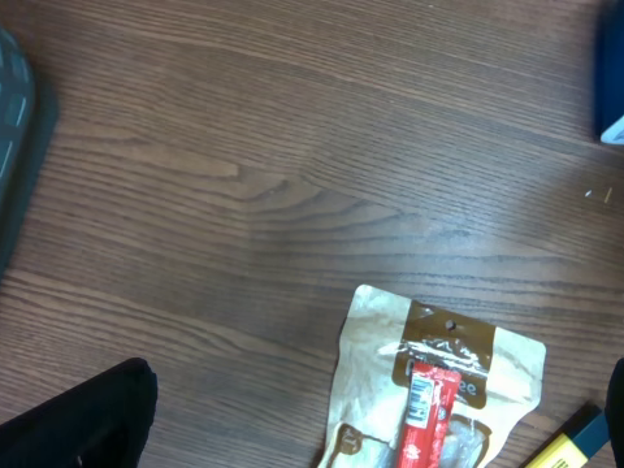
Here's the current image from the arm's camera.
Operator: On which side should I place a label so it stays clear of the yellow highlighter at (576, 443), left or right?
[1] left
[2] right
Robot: [1]
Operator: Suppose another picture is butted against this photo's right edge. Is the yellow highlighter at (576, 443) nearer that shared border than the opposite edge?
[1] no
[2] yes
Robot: [2]
